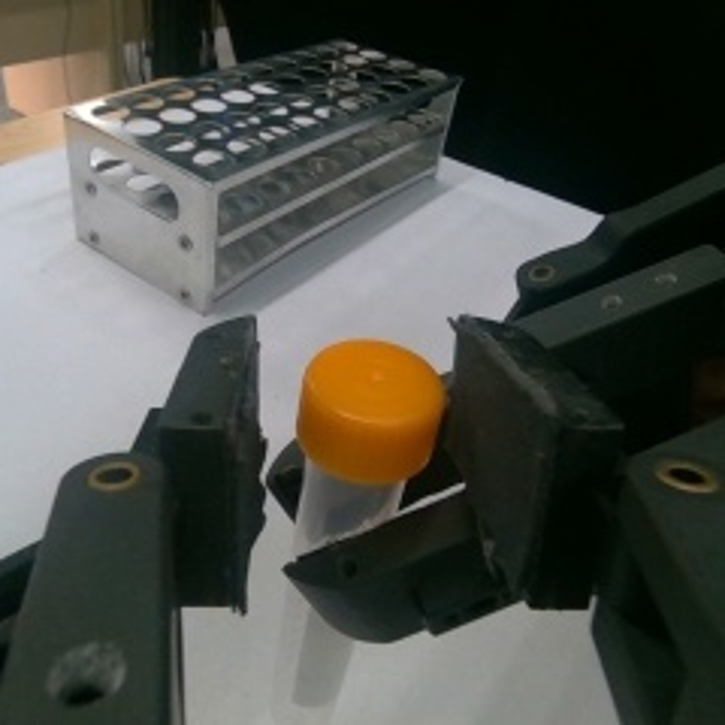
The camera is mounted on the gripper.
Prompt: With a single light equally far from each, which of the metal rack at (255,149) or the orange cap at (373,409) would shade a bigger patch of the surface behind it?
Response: the metal rack

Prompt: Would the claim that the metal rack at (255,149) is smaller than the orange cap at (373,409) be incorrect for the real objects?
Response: yes

